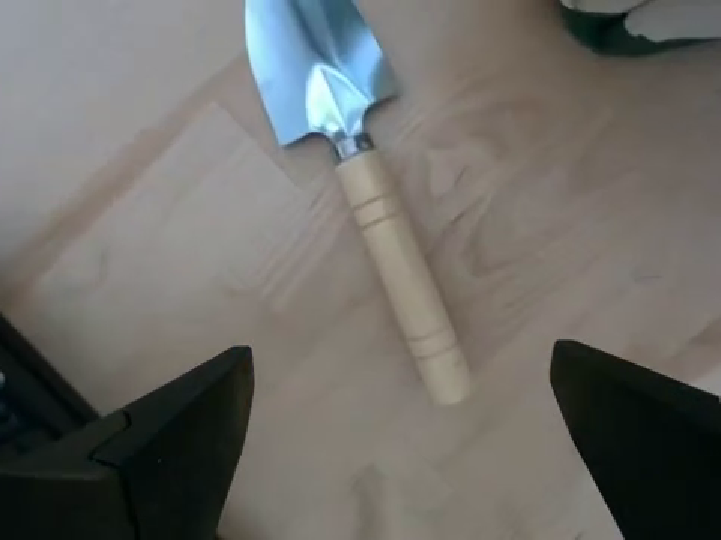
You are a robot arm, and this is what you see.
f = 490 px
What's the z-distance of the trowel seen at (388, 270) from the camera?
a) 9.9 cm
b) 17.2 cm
b

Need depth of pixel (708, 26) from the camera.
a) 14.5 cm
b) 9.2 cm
a

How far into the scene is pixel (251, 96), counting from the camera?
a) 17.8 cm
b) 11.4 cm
a

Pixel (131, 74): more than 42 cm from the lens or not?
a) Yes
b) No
b

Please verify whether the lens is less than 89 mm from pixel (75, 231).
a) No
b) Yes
a

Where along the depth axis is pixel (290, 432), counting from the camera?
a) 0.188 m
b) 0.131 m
a

